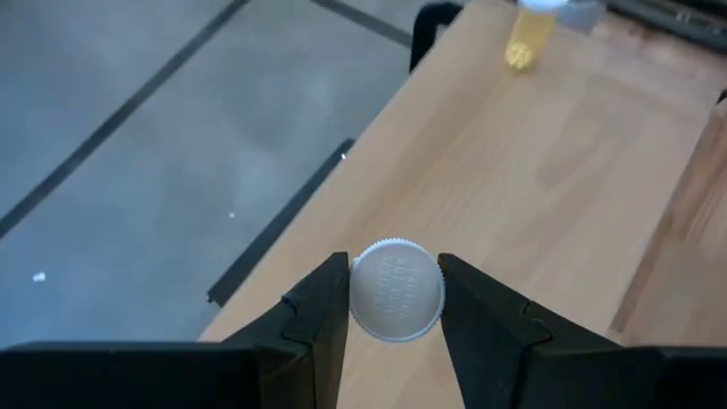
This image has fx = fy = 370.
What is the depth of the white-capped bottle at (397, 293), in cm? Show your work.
Physical size ≈ 2.7 cm
Opposite edges: (397, 239), (397, 342)
Size in the image = 342 - 239 = 103 px
Depth = focal length × physical size / size in the image = 370 × 2.7 / 103 = 9.7 cm
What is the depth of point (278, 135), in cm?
148.2
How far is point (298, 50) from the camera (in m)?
1.635
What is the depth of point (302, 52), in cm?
162.7
